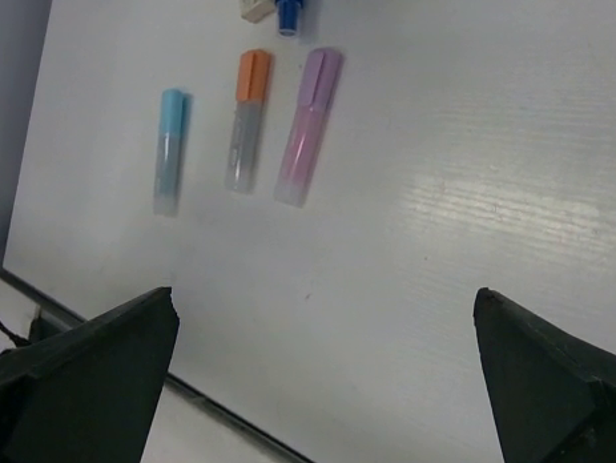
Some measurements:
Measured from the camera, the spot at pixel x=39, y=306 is 64.8cm away.
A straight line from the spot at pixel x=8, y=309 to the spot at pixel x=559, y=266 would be 68.8cm long.
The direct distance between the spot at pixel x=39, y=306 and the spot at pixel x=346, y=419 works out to 46.1cm.
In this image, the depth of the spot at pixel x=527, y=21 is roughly 29.2cm.
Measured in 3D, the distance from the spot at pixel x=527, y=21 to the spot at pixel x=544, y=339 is 25.3cm.
